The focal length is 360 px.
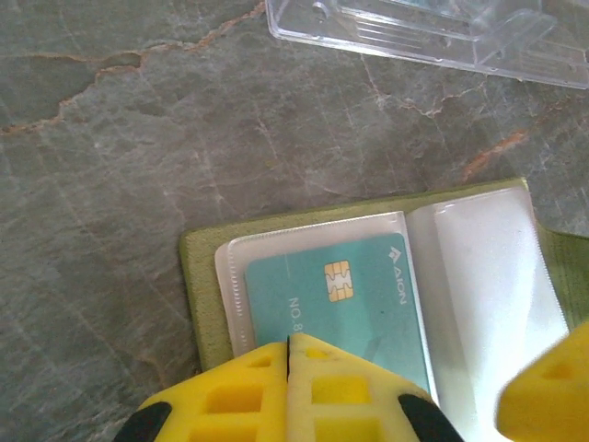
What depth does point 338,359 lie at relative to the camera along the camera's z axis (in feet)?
0.250

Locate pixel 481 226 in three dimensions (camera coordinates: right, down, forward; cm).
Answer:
(7.3, 0.2, 13.8)

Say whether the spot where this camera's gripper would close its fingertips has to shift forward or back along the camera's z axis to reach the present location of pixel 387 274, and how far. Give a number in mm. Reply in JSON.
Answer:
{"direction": "forward", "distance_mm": 23}

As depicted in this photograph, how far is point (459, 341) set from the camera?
12.6cm

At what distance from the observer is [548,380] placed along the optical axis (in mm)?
79

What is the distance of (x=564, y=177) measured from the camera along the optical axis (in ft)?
0.611

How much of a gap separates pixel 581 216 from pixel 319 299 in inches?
6.71

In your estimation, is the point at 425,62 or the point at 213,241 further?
the point at 425,62

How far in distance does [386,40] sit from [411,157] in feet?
0.151

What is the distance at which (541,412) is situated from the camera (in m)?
0.080

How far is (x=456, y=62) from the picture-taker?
156 mm

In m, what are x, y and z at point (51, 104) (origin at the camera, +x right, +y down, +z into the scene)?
(-0.059, -0.029, 0.088)

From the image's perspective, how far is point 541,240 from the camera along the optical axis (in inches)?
6.53

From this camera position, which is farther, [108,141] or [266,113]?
[266,113]

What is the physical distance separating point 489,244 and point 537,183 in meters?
0.063

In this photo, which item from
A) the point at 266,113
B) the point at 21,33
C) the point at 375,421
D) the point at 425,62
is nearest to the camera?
the point at 375,421

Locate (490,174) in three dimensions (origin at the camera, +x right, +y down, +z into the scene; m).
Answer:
(0.089, -0.021, 0.160)

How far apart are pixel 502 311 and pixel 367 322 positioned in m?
0.062

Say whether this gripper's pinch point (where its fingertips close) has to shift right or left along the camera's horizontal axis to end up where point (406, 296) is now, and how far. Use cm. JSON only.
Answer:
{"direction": "right", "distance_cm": 3.7}

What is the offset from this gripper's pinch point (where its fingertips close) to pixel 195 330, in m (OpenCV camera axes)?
(-0.027, -0.006, 0.003)

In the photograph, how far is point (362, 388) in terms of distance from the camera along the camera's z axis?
7.0 cm

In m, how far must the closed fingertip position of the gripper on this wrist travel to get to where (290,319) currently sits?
0.010

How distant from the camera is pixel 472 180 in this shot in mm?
154

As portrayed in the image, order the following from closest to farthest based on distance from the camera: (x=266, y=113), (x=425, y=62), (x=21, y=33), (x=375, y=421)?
(x=375, y=421) → (x=21, y=33) → (x=266, y=113) → (x=425, y=62)

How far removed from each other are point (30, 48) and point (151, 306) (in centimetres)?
7.0

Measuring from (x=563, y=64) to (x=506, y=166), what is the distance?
8.2 cm

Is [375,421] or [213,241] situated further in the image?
[213,241]
